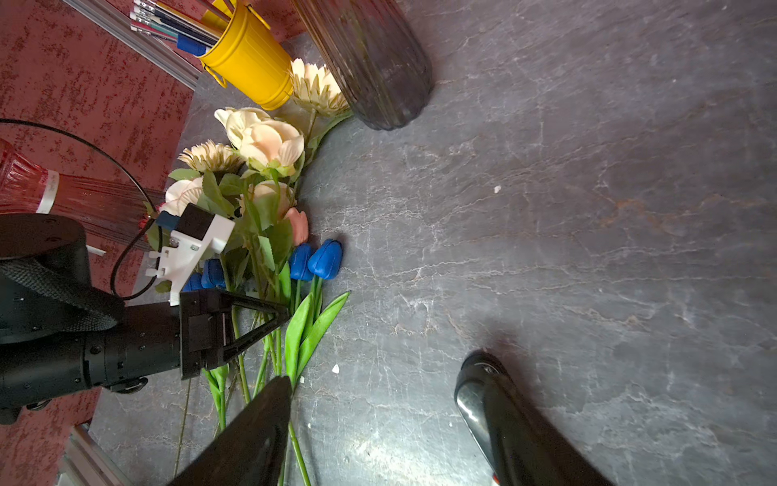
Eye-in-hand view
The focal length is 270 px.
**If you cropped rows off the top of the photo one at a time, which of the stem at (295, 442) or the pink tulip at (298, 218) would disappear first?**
The pink tulip

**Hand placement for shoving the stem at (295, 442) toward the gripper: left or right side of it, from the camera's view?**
Left

